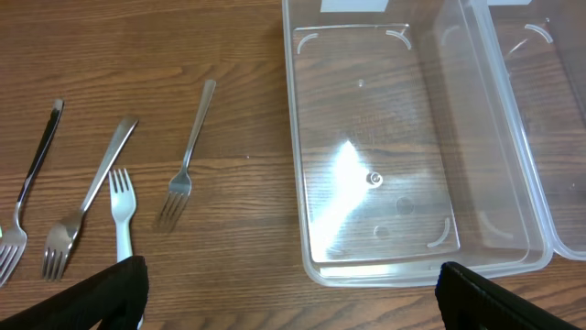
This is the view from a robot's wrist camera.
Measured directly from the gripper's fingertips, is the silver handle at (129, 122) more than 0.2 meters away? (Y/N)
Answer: Y
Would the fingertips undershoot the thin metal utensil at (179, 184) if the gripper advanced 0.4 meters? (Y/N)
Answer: N
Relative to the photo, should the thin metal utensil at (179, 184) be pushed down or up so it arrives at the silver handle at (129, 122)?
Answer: up
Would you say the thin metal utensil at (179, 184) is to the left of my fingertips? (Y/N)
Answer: Y
